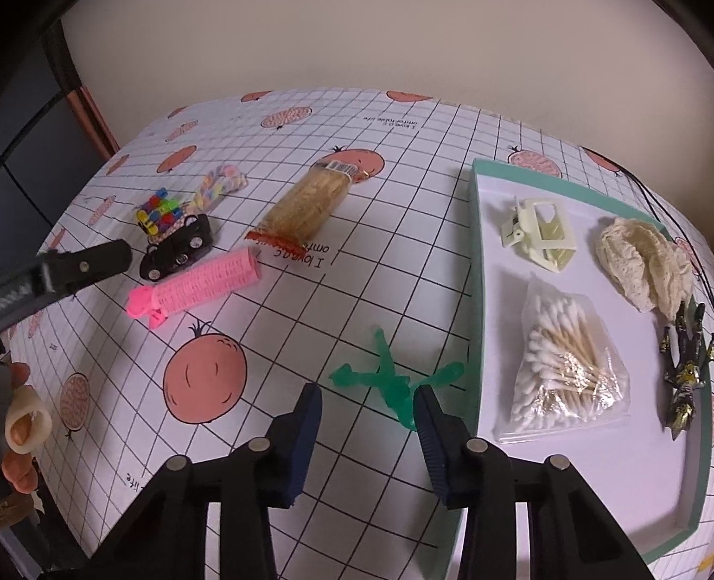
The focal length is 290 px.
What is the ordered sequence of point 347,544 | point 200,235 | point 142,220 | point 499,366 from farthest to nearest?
1. point 142,220
2. point 200,235
3. point 499,366
4. point 347,544

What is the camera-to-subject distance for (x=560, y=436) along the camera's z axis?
0.382 feet

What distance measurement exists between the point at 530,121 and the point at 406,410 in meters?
0.406

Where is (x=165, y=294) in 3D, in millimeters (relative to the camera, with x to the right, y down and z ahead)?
(-134, 0, 168)

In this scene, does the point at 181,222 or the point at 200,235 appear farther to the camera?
the point at 181,222

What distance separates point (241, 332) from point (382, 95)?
376 mm

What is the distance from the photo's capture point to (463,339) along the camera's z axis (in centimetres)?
15.7

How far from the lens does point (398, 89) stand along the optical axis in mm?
353

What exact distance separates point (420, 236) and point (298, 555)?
220 millimetres

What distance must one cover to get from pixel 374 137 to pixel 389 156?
1.76 inches

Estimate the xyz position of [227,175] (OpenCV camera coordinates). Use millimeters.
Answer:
(-135, -123, 262)

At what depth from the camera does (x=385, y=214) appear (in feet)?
0.703

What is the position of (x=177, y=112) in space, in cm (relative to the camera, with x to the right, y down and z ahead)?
(-45.3, -46.3, 51.3)

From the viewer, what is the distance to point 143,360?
17.1cm

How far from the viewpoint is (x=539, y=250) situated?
16.2 cm

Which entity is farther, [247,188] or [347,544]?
[247,188]

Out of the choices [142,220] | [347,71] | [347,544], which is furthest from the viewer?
[347,71]

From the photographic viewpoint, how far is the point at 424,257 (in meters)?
0.190

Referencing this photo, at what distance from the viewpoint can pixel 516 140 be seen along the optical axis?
27.1cm

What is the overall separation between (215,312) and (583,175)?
1.311ft

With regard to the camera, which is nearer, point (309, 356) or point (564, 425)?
point (564, 425)

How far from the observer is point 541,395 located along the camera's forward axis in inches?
4.47

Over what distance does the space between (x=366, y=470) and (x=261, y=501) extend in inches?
3.48
